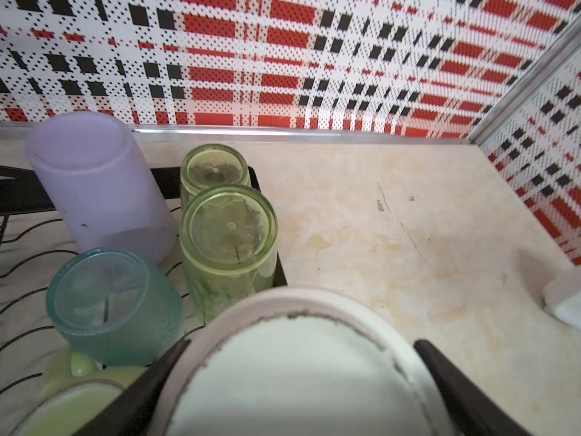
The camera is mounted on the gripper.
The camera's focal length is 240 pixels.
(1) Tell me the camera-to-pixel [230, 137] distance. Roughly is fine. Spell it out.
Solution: Four hundred fifty-one millimetres.
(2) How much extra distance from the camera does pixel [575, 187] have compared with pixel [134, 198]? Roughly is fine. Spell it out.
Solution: Two hundred eighty-seven millimetres.
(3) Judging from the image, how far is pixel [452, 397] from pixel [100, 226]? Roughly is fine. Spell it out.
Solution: Two hundred thirty-eight millimetres.
